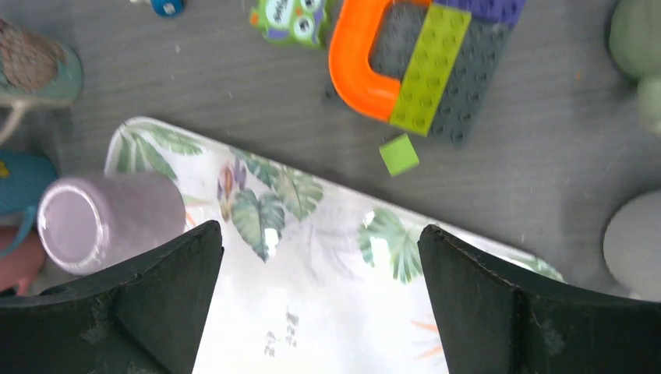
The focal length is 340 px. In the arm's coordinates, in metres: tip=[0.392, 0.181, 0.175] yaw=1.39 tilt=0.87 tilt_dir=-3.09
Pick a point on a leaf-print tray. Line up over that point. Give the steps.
Leaf-print tray: pixel (319, 309)
Going straight down, the gripper lands at: (368, 206)
Gap right in the image ≈ -0.047 m
Gap up in the image ≈ -0.098 m
Image right, in the arm's axes = (cos(yaw), sin(yaw)) = (cos(1.39), sin(1.39)) = (0.180, 0.984)
Image up, in the arm's axes = (-sin(yaw), cos(yaw)) = (-0.984, 0.180)
Move = gap right × image right + gap up × image up = -0.047 × (0.180, 0.984) + (-0.098) × (-0.984, 0.180) = (0.088, -0.064) m
Target = tip + move = (0.392, 0.181) + (0.088, -0.064) = (0.480, 0.117) m
Distance to move = √(0.088² + (-0.064)²) = 0.109 m
Lined up to begin with (within 0.02 m)? 0.109 ≥ 0.02, so no
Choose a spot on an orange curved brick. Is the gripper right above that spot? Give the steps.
Orange curved brick: pixel (368, 89)
Going straight down, the gripper lands at: (368, 206)
Gap right in the image ≈ 0.003 m
Gap up in the image ≈ 0.095 m
Image right, in the arm's axes = (cos(yaw), sin(yaw)) = (cos(1.39), sin(1.39)) = (0.180, 0.984)
Image up, in the arm's axes = (-sin(yaw), cos(yaw)) = (-0.984, 0.180)
Move = gap right × image right + gap up × image up = 0.003 × (0.180, 0.984) + 0.095 × (-0.984, 0.180) = (-0.093, 0.020) m
Target = tip + move = (0.392, 0.181) + (-0.093, 0.020) = (0.299, 0.201) m
Distance to move = √((-0.093)² + 0.020²) = 0.095 m
Lined up (within 0.02 m)? 0.095 ≥ 0.02, so no
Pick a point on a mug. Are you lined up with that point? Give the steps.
Mug: pixel (28, 173)
Going straight down, the gripper lands at: (368, 206)
Gap right in the image ≈ -0.359 m
Gap up in the image ≈ 0.032 m
Image right, in the arm's axes = (cos(yaw), sin(yaw)) = (cos(1.39), sin(1.39)) = (0.180, 0.984)
Image up, in the arm's axes = (-sin(yaw), cos(yaw)) = (-0.984, 0.180)
Move = gap right × image right + gap up × image up = -0.359 × (0.180, 0.984) + 0.032 × (-0.984, 0.180) = (-0.096, -0.347) m
Target = tip + move = (0.392, 0.181) + (-0.096, -0.347) = (0.296, -0.166) m
Distance to move = √((-0.096)² + (-0.347)²) = 0.360 m
Lined up (within 0.02 m)? 0.360 ≥ 0.02, so no
